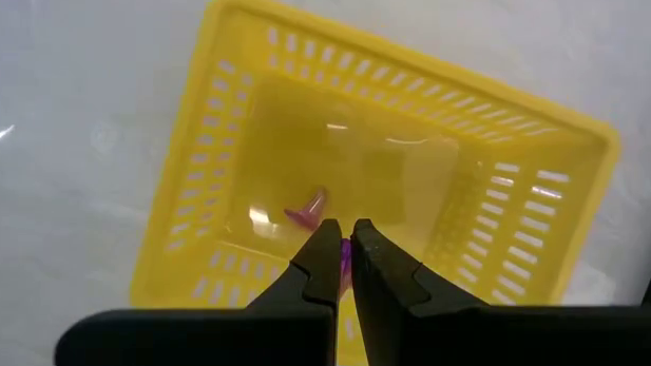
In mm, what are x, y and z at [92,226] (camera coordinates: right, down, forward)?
(-116, 22, 168)

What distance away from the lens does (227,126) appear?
0.483 feet

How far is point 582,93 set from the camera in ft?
0.606

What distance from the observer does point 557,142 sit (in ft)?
0.459

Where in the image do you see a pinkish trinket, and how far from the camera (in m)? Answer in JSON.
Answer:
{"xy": [306, 211], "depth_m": 0.172}

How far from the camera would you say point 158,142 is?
166 mm

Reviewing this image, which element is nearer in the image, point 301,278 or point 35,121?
point 301,278

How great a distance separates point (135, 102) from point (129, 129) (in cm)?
1.3

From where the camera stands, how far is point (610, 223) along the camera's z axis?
0.197 meters

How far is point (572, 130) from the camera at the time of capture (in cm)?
12.9

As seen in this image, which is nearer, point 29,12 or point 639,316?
point 639,316

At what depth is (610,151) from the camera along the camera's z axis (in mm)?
127

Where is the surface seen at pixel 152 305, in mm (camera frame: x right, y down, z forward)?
(-60, 43, 118)

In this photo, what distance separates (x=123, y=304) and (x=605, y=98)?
0.908 ft

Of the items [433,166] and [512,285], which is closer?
[512,285]

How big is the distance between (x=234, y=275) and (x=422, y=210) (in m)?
0.099

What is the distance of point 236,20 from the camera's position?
0.370 ft

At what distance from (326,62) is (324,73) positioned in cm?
1.2
